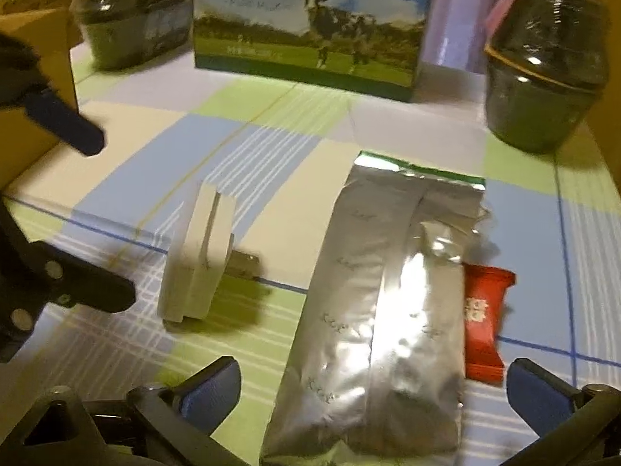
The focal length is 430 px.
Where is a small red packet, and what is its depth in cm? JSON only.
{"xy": [484, 282], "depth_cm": 23.5}
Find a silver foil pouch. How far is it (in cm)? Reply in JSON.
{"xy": [369, 394], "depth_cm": 16.8}
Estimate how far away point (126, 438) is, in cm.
7.5
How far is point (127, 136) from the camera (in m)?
0.346
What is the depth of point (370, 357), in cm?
17.6
